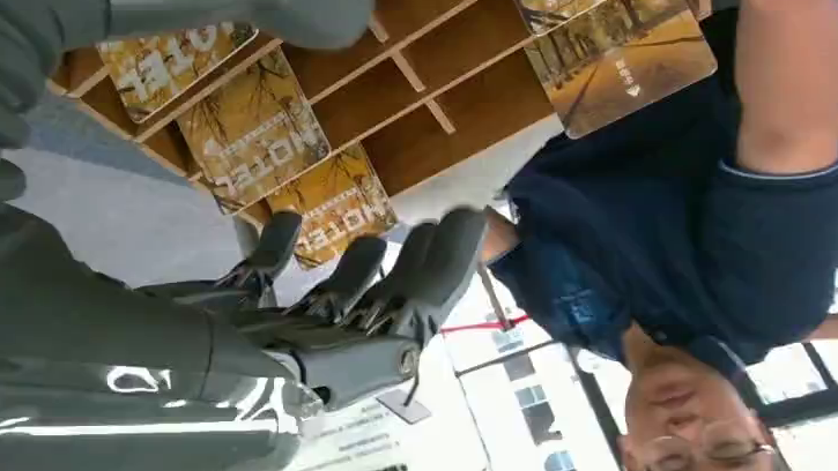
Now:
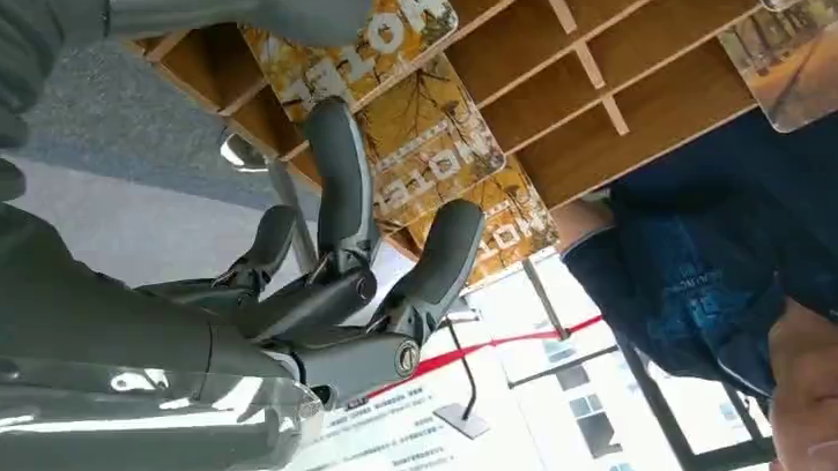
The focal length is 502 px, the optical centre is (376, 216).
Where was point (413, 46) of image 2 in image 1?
[224, 46]
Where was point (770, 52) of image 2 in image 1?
[565, 70]
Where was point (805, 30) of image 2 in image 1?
[590, 53]
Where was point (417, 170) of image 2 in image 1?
[259, 156]
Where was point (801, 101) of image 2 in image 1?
[586, 112]
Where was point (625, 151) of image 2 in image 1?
[454, 148]
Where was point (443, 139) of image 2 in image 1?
[280, 129]
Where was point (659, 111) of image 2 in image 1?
[483, 114]
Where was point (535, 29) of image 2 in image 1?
[359, 36]
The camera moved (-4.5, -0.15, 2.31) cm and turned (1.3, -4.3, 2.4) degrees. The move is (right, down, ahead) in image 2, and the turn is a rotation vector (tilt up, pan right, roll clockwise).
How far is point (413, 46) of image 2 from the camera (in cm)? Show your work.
Match in image 1: (224, 46)
Lens distortion: small
With the camera's turn undone = (224, 46) rotated by (-1.3, 4.3, -2.4) degrees = (259, 67)
Shift in x = 259 − 413 = -154 px
Pixels from centre = 259 − 376 = -117 px
Depth = (focal length × move right − pixels from centre × move ahead) ÷ shift = (502 × (-4.5) − (-117) × 2.31) ÷ (-154) = (-2259 − (-270.27)) ÷ (-154) = -1988.73 ÷ (-154) = 12.9 cm
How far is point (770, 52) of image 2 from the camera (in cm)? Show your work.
Match in image 1: (565, 70)
Lens distortion: small
With the camera's turn undone = (565, 70) rotated by (-1.3, 4.3, -2.4) degrees = (602, 69)
Shift in x = 602 − 770 = -168 px
Pixels from centre = 602 − 376 = 226 px
Depth = (focal length × move right − pixels from centre × move ahead) ÷ shift = (502 × (-4.5) − 226 × 2.31) ÷ (-168) = (-2259 − 522.06) ÷ (-168) = -2781.06 ÷ (-168) = 16.6 cm
